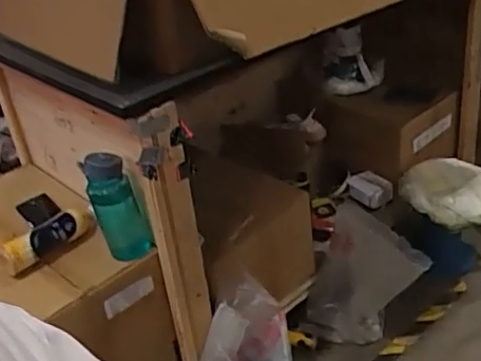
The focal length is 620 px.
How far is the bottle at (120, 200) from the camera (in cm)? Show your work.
Opposite edges: (94, 152), (138, 258)
Real size ≈ 22.2 cm
Size in the image = √((138 - 94)² + (258 - 152)²) = 115 px
Depth = focal length × real size / size in the image = 620 × 22.2 / 115 = 119.7 cm
